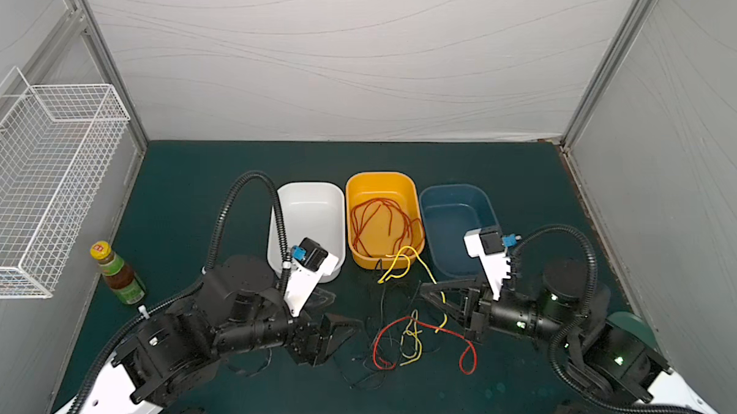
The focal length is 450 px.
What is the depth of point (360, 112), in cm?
116.4
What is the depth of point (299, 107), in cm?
116.7
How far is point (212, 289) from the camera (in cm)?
47.5
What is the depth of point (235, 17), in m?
0.98
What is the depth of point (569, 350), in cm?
55.5
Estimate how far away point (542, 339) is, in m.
0.57
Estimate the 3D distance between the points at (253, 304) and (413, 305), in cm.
52.3
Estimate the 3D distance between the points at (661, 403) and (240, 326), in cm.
46.4
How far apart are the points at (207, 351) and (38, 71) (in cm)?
62.8
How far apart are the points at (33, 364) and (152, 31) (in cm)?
70.8
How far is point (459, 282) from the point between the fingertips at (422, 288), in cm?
5.7
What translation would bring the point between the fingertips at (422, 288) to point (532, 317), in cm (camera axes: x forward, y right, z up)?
-8.5, 12.7, -1.7
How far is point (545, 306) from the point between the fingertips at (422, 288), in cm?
17.7
